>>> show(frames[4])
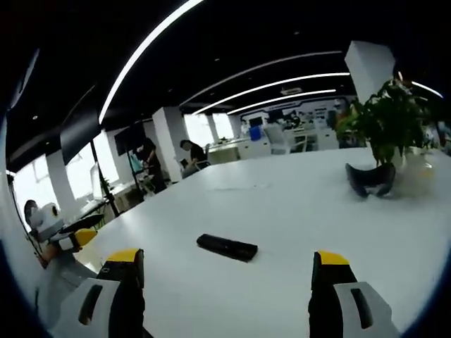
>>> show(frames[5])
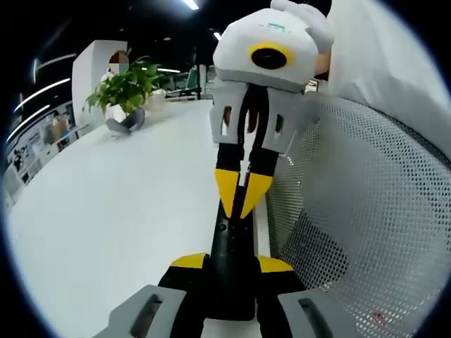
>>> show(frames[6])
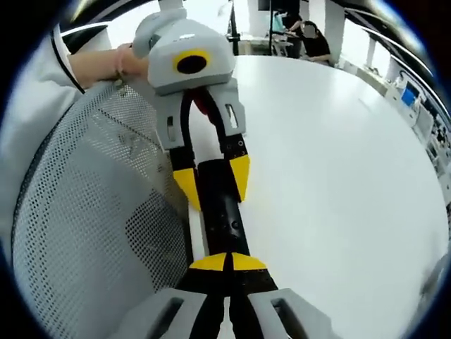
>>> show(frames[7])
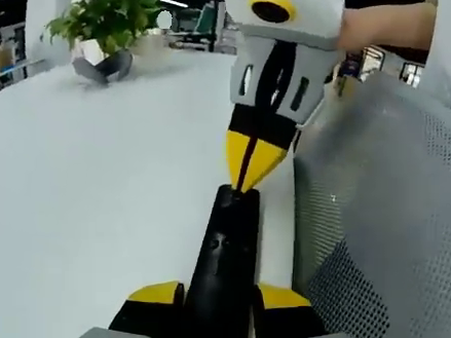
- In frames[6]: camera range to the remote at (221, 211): 0.14 m.
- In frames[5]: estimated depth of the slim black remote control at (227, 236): 0.12 m.
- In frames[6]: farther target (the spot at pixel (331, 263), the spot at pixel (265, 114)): The spot at pixel (265, 114).
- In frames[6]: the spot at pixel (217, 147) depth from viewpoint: 0.21 m.
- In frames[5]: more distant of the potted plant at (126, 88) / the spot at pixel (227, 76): The potted plant at (126, 88).
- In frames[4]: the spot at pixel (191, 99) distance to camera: 4.11 m.
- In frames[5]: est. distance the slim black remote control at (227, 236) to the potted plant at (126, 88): 0.63 m.
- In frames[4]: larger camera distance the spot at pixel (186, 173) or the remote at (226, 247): The spot at pixel (186, 173).
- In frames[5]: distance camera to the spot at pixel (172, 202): 0.18 m.
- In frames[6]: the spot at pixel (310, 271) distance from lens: 0.12 m.
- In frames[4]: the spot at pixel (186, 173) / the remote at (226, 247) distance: 3.07 m.
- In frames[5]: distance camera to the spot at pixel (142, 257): 0.11 m.
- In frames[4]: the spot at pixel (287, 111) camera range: 5.03 m.
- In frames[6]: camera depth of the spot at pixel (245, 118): 0.14 m.
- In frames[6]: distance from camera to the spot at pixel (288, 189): 0.17 m.
